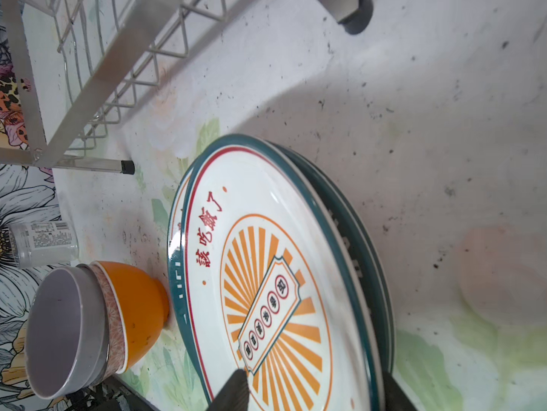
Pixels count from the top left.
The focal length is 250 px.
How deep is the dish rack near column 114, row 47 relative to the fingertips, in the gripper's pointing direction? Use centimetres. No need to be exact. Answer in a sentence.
Measured along the approach axis, the fingertips are short of the dish rack near column 114, row 47 by 7 cm.
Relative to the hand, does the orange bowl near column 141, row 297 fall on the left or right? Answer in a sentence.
The orange bowl near column 141, row 297 is positioned to the gripper's left.
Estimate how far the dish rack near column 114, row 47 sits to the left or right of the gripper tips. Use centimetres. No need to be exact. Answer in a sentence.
Lining my fingers up with the dish rack near column 114, row 47 takes a sideways move of 8 cm left.
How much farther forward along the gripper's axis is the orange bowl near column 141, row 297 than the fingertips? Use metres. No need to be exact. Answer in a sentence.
Depth-wise, along the approach, the orange bowl near column 141, row 297 lies in front of the fingers by 0.15 m.
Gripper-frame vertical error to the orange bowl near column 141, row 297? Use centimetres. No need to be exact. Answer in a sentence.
The up/down offset of the orange bowl near column 141, row 297 from the tool axis, in the gripper frame, is 8 cm down.
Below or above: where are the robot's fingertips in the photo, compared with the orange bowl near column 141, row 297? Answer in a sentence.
The robot's fingertips appear below the orange bowl near column 141, row 297 in the photo.
